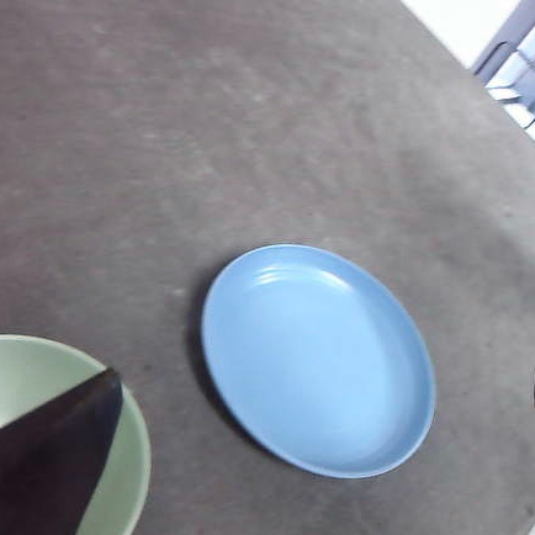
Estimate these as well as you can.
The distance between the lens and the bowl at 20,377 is 31 cm.
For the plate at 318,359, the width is 20 cm.
